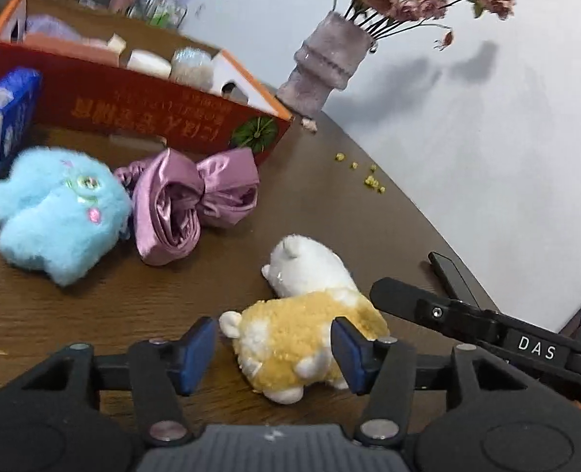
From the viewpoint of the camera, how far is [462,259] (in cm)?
70.0

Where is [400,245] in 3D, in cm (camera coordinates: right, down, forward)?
(16.1, 1.4, 51.7)

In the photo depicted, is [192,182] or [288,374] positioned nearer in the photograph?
[288,374]

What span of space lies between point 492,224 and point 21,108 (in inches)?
29.97

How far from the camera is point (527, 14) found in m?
0.571

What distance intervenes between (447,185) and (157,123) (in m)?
0.629

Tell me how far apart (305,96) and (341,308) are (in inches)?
25.16

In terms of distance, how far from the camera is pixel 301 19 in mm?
1118

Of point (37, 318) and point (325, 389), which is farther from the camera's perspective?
point (325, 389)

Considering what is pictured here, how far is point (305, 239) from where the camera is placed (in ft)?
0.826

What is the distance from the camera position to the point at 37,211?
15.7 centimetres

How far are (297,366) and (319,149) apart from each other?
509mm

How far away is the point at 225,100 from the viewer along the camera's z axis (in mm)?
325

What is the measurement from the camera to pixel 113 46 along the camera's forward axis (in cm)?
35.2

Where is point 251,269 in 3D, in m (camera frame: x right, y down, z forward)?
(-0.030, 0.026, 0.277)

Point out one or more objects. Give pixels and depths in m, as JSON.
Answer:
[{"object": "red cardboard box", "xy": [141, 106], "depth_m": 0.285}, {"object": "yellow-and-white plush alpaca", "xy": [301, 339], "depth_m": 0.184}, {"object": "blue tissue pack", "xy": [5, 126], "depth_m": 0.162}, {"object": "blue fluffy plush", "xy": [54, 213], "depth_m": 0.160}, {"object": "purple satin bow", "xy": [190, 199], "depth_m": 0.234}]

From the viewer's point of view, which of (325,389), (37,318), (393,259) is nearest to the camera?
(37,318)

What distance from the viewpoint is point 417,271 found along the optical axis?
19.05 inches
